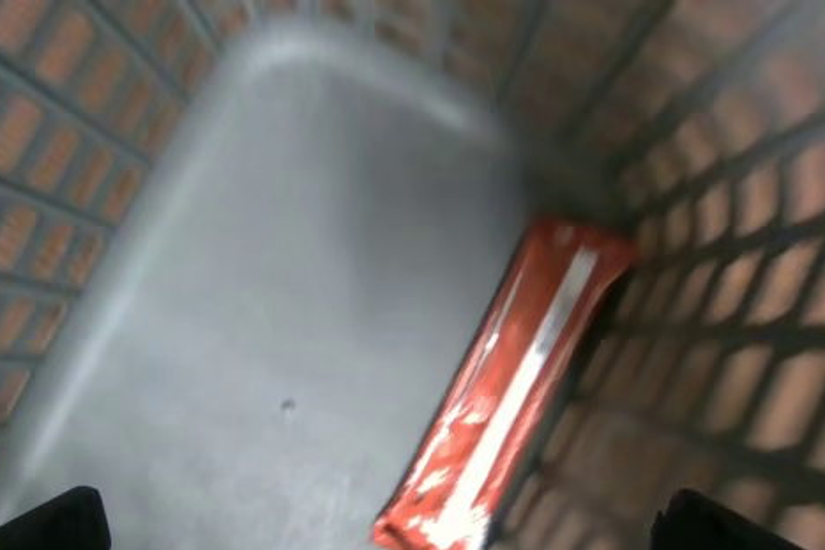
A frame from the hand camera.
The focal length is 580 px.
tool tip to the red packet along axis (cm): 15.2
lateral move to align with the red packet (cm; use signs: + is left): -6.5
